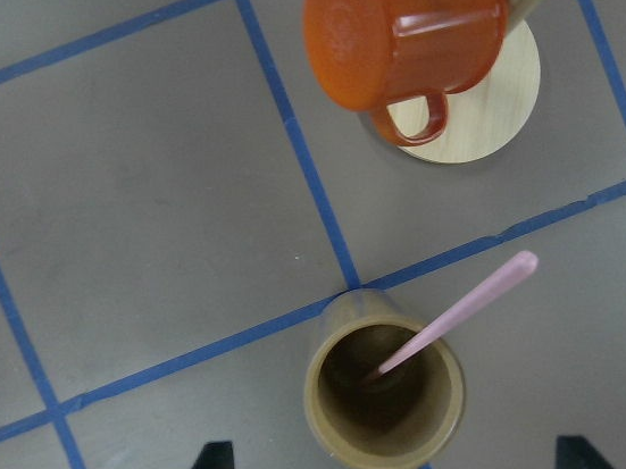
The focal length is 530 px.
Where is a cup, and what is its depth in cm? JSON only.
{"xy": [386, 425], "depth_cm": 32.6}
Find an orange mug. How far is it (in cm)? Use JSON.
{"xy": [386, 47], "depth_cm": 21.8}
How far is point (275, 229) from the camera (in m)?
0.390
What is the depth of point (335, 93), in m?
0.255
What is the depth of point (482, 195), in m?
0.396
